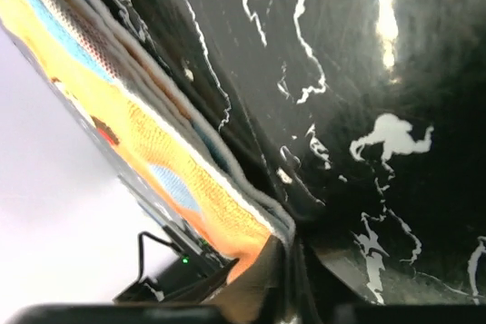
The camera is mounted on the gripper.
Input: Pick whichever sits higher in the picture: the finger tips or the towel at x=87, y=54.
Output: The towel at x=87, y=54.
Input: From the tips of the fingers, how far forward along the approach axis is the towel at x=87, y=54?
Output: Roughly 4.4 cm.
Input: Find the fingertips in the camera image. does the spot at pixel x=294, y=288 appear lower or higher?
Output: Lower.
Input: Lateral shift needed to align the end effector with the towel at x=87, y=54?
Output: Left: 7.5 cm.
